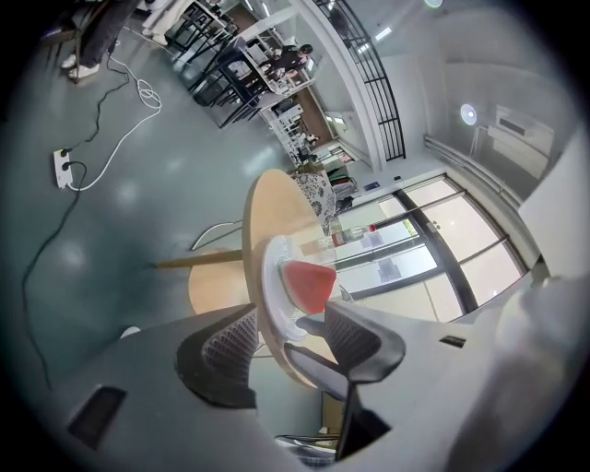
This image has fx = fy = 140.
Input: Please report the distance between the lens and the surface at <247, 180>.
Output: 5.0 feet
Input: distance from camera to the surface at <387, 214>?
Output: 10.0 feet
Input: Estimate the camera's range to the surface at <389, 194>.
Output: 10.7 feet
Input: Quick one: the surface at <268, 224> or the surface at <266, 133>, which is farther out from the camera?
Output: The surface at <266, 133>
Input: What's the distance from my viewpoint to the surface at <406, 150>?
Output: 10.7 feet
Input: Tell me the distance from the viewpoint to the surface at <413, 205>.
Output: 8.9 feet
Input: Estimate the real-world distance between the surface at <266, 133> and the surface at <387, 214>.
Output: 11.8 feet
